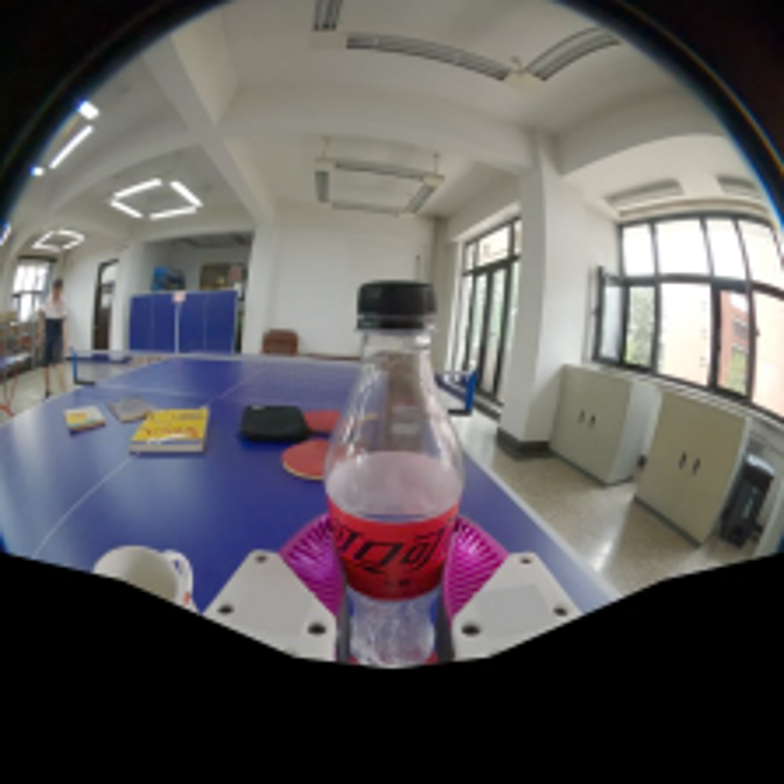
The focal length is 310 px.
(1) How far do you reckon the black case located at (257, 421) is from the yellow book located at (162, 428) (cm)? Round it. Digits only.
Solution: 25
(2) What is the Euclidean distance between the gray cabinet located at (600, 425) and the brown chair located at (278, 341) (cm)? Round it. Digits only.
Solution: 535
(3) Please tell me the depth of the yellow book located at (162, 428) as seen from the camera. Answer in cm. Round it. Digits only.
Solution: 56
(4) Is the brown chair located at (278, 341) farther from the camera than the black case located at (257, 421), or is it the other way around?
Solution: brown chair
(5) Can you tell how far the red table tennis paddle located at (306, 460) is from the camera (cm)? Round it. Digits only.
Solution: 57
